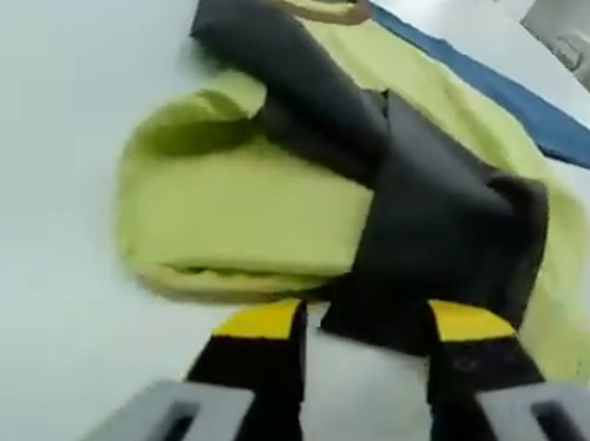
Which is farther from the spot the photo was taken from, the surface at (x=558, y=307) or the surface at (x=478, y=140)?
The surface at (x=478, y=140)

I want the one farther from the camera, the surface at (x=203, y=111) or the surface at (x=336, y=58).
The surface at (x=336, y=58)

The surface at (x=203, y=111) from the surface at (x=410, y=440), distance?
~16.3 cm

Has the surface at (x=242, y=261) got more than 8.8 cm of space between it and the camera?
Yes

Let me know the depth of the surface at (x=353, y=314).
~13.4 cm

